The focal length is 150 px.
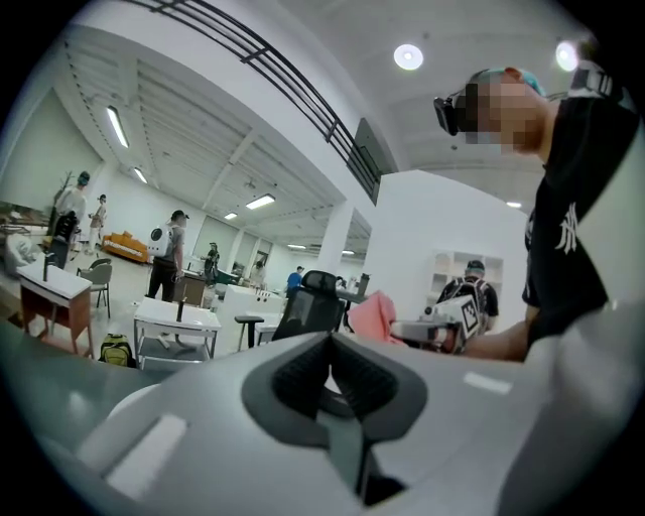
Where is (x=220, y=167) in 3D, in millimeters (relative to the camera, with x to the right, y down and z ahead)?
(-2100, -1791, 2368)

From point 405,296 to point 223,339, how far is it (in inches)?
119.41

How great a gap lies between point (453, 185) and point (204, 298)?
18.251ft

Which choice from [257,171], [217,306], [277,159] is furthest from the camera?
[217,306]

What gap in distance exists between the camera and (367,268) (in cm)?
271.1

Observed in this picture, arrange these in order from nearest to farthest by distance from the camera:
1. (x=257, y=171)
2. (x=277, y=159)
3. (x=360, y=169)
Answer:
(x=277, y=159) → (x=257, y=171) → (x=360, y=169)

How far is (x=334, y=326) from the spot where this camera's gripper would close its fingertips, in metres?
1.153

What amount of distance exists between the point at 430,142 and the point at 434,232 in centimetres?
395.1

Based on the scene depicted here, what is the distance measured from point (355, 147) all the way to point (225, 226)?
18.010ft

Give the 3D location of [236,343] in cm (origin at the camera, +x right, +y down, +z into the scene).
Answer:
(-148.4, 138.4, 209.0)

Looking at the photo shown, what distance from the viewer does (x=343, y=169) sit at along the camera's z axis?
2044 mm

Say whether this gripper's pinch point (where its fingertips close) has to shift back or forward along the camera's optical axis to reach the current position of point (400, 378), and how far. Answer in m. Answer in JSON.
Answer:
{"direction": "back", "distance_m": 0.056}

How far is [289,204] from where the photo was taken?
347.9cm

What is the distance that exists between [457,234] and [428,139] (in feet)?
12.999

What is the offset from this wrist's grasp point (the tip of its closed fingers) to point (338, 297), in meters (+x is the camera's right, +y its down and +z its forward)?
(0.085, 0.279, 1.156)

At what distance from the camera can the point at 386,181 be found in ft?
9.951

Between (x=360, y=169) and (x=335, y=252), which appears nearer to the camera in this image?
(x=335, y=252)

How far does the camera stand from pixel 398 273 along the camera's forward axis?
2.313m

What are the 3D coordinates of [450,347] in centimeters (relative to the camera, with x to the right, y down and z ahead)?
(22.1, 15.8, 20.4)

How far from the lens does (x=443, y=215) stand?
83.39 inches

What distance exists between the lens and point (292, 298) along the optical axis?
132.8cm

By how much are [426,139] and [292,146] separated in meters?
4.867

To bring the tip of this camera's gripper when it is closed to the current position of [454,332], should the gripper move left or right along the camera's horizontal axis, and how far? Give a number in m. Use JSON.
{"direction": "right", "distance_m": 0.223}

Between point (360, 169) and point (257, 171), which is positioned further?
point (360, 169)

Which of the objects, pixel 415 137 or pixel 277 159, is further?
pixel 415 137

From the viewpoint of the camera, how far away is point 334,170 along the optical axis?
1.908m

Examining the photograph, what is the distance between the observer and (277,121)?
1195 mm
